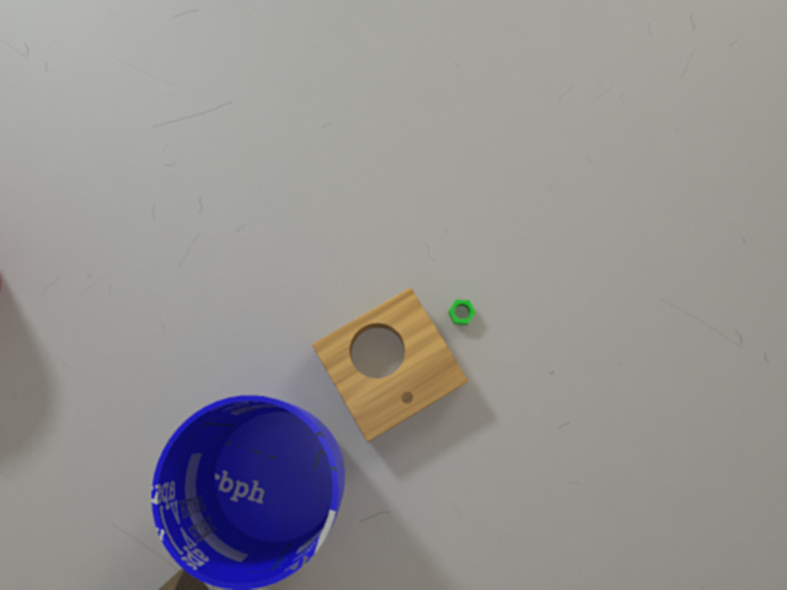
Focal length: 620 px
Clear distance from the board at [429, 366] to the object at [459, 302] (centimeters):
1.2 cm
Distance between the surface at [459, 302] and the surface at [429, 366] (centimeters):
4.1 cm
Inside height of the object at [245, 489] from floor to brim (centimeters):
7.2 cm
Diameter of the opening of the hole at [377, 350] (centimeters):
2.9 cm
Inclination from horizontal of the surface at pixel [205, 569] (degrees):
88°
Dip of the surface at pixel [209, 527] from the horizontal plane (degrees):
87°
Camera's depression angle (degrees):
78°
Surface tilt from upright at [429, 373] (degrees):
90°
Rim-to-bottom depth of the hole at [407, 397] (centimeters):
0.4 cm
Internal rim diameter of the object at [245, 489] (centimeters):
7.0 cm
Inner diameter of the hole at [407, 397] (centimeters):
0.6 cm
